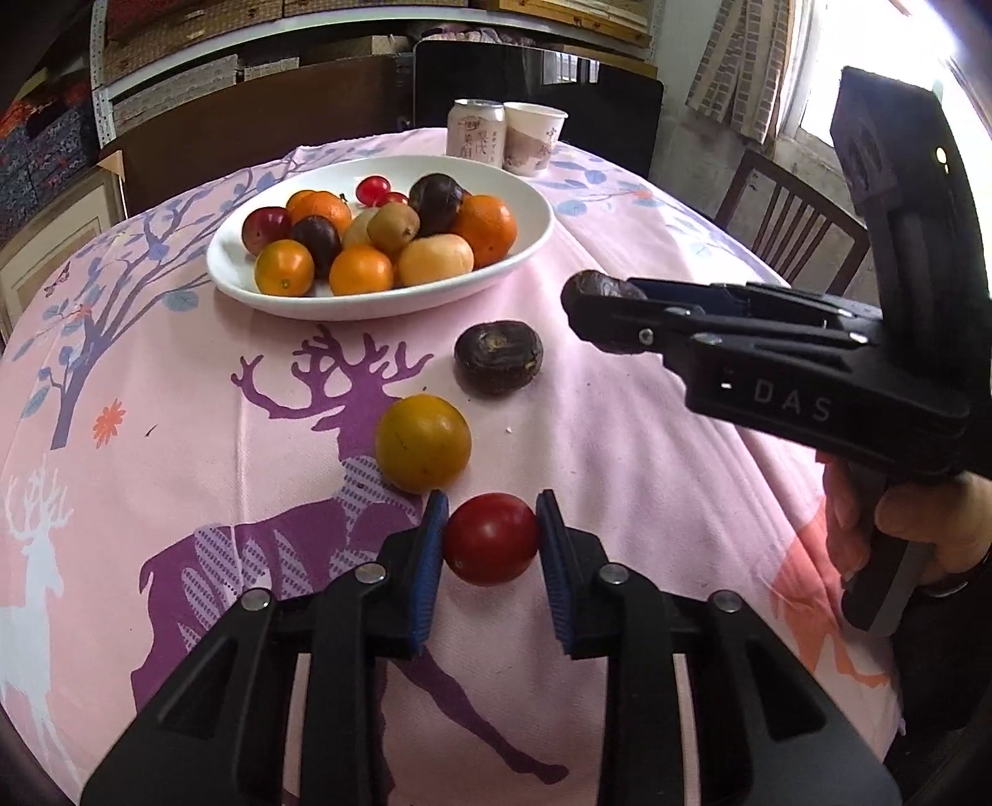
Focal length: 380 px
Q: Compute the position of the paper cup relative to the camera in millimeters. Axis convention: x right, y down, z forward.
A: (45, -305, 324)
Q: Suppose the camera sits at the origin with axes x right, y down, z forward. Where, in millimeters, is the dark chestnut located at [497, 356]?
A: (3, -24, 173)
